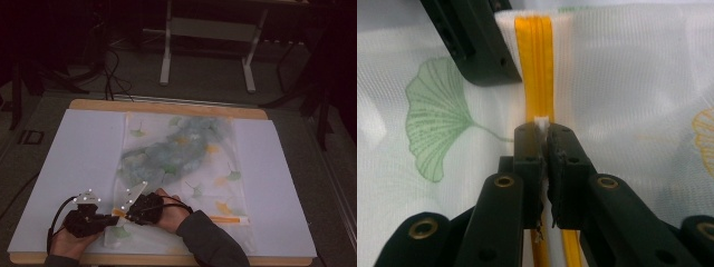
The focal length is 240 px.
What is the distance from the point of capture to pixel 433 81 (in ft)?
0.373

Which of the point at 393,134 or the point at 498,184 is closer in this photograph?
the point at 498,184

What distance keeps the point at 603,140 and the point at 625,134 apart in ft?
0.034

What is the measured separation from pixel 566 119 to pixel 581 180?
0.147ft

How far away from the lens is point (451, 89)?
0.378 feet

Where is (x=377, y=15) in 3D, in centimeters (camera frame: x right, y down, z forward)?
(-9.0, -6.8, 13.1)

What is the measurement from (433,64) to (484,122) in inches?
1.62

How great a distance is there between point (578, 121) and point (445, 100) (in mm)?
62

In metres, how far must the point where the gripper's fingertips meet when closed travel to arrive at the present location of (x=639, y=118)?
0.049

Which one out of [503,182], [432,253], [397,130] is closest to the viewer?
[432,253]

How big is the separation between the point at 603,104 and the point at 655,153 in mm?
33

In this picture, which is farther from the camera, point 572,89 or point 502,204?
point 572,89

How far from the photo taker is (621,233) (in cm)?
5.1

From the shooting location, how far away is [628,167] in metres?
0.114

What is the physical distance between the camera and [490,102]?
10.2cm

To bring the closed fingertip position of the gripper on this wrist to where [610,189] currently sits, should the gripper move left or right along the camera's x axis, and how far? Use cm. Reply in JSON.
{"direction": "right", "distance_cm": 1.9}

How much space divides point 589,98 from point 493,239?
0.260 feet

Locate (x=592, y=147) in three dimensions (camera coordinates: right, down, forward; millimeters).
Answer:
(27, 7, 116)

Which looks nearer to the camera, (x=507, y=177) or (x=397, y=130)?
(x=507, y=177)

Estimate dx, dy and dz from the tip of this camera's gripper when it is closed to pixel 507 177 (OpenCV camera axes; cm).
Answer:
(-0.8, 0.6, -4.6)

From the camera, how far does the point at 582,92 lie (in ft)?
0.357

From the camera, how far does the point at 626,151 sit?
0.373 ft

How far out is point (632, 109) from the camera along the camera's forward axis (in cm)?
11.3

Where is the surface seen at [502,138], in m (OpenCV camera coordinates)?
(-0.014, 0.002, 0.102)

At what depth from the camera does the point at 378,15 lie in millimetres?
131

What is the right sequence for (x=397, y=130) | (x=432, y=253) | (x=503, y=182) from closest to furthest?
(x=432, y=253), (x=503, y=182), (x=397, y=130)
